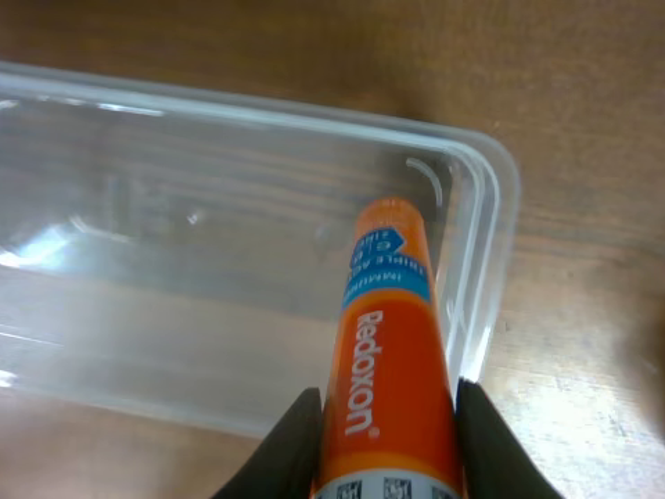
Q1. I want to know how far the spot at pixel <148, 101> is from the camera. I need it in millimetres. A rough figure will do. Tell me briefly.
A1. Around 274mm.

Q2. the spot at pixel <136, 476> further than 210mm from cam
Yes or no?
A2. yes

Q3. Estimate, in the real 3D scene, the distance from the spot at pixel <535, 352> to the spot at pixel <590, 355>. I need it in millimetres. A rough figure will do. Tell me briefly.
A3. roughly 33mm

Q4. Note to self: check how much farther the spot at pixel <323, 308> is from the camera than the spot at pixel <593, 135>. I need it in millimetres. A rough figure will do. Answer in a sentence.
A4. Depth difference is 51mm.

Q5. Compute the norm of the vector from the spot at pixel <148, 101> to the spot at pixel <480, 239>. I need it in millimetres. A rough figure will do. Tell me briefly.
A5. Around 211mm.

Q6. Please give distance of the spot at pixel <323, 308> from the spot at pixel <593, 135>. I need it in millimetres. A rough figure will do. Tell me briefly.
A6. approx 186mm

